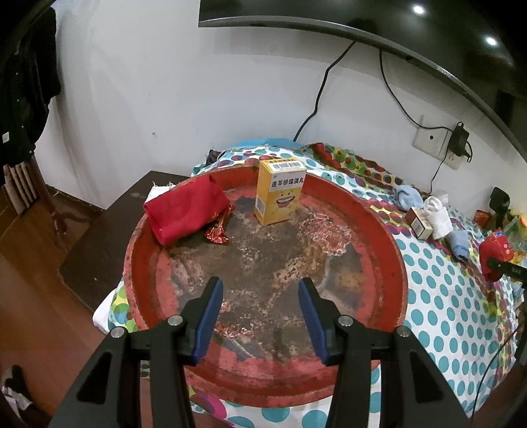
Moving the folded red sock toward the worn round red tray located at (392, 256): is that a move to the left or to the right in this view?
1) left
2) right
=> 2) right
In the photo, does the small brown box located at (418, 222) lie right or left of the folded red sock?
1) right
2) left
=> 1) right
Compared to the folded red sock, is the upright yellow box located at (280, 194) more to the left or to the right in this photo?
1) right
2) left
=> 1) right
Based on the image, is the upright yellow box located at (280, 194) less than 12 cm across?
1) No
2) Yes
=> 2) Yes
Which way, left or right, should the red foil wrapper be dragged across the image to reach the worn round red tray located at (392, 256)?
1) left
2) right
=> 2) right
